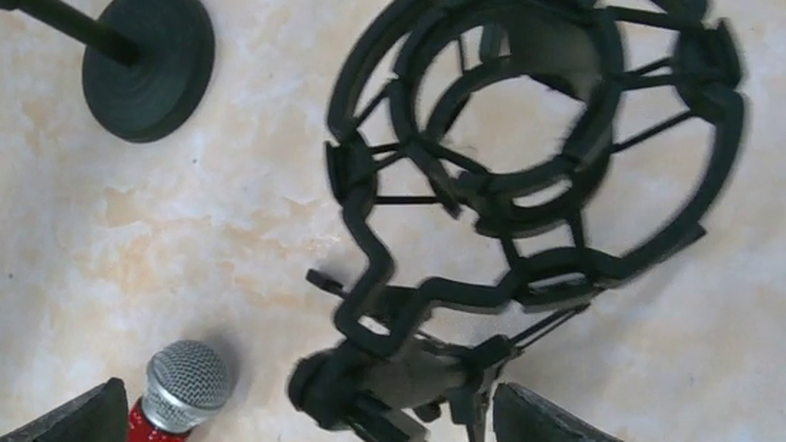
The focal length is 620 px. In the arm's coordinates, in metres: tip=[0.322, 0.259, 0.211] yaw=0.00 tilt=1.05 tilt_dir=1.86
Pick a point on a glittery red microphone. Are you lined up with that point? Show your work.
Glittery red microphone: pixel (188, 391)
Spot straight below the gripper: (310, 395)
Gap right in the image ≈ -0.158 m
Gap up in the image ≈ -0.003 m
Image right, in the arm's axes = (cos(yaw), sin(yaw)) = (cos(0.00), sin(0.00)) = (1.000, 0.000)
Image up, in the arm's axes = (-sin(yaw), cos(yaw)) = (0.000, 1.000)
Move = gap right * image right + gap up * image up = -0.158 * (1.000, 0.000) + (-0.003) * (0.000, 1.000) = (-0.158, -0.003) m
Goal = tip + move = (0.322, 0.259) + (-0.158, -0.003) = (0.164, 0.256) m
Length of the move = sqrt((-0.158)^2 + (-0.003)^2) = 0.158 m
Lined up (within 0.02 m)? 0.158 >= 0.02, so no
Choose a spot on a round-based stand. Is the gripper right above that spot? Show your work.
Round-based stand: pixel (141, 96)
Spot straight below the gripper: (310, 395)
Gap right in the image ≈ -0.218 m
Gap up in the image ≈ 0.192 m
Image right, in the arm's axes = (cos(yaw), sin(yaw)) = (cos(0.00), sin(0.00)) = (1.000, 0.000)
Image up, in the arm's axes = (-sin(yaw), cos(yaw)) = (0.000, 1.000)
Move = gap right * image right + gap up * image up = -0.218 * (1.000, 0.000) + 0.192 * (0.000, 1.000) = (-0.218, 0.192) m
Goal = tip + move = (0.322, 0.259) + (-0.218, 0.192) = (0.104, 0.451) m
Length of the move = sqrt((-0.218)^2 + 0.192^2) = 0.290 m
Lined up (within 0.02 m)? 0.290 >= 0.02, so no
